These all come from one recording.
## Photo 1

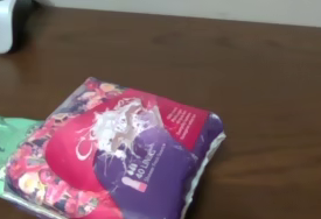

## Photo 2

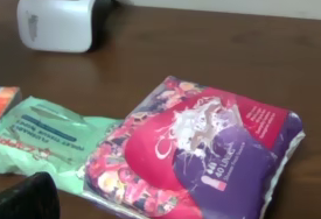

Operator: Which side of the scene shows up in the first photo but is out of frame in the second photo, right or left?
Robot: right
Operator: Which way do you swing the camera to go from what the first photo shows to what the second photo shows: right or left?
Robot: left
